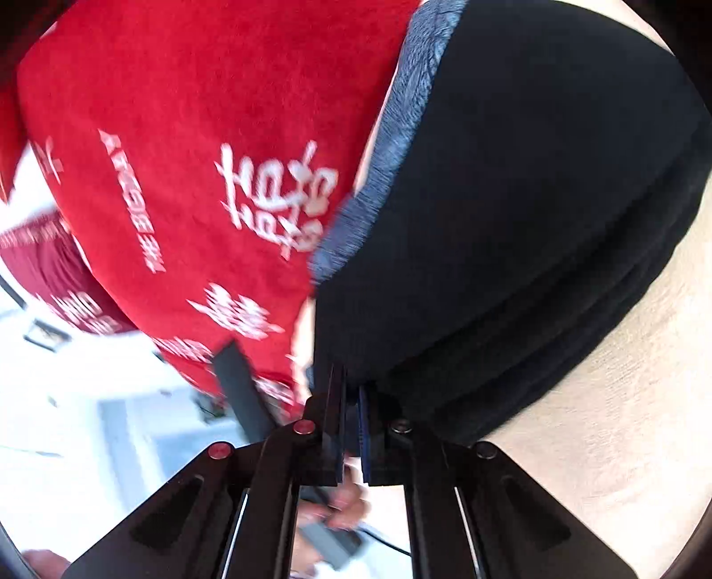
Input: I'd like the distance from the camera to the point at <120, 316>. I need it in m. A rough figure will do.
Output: 0.64 m.
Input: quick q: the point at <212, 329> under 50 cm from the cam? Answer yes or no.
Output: No.
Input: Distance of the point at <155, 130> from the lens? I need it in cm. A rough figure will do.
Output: 19 cm.
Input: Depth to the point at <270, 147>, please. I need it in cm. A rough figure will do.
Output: 22 cm.
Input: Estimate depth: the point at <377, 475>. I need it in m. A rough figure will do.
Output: 0.07 m.
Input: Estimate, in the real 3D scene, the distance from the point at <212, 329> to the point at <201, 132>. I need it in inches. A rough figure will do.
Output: 21 in.
